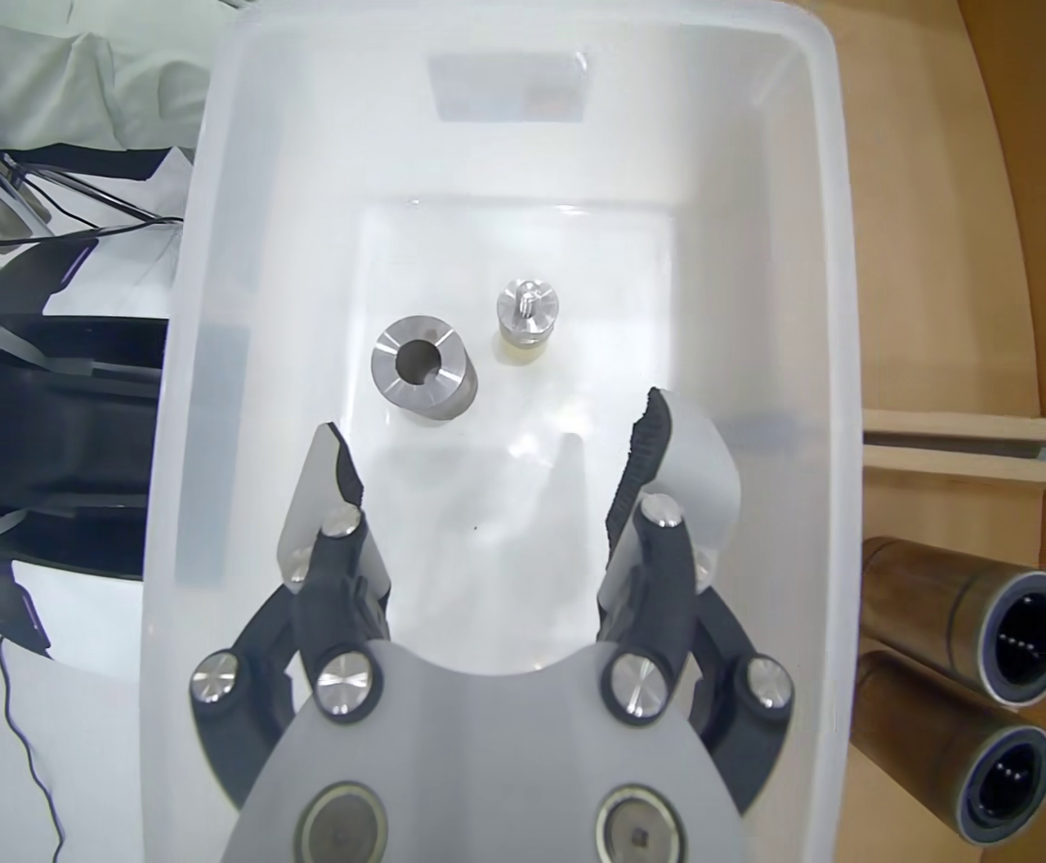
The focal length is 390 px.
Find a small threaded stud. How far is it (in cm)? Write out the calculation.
Location: (528, 315)
Edge pixels: (497, 314), (557, 314)
Span in the image = 557 - 497 = 60 px
Physical span ≈ 2.4 cm
Distance = focal length * physical span / span in the image = 390 * 2.4 / 60 = 15.6 cm
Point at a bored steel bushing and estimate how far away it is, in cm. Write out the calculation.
Location: (423, 368)
Edge pixels: (380, 391), (465, 349)
Span in the image = sqrt((465 - 380)^2 + (391 - 349)^2) = 95 px
Physical span ≈ 3.7 cm
Distance = focal length * physical span / span in the image = 390 * 3.7 / 95 = 15.2 cm
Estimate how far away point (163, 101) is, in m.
0.315
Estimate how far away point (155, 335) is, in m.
0.468
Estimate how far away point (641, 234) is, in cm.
20.7
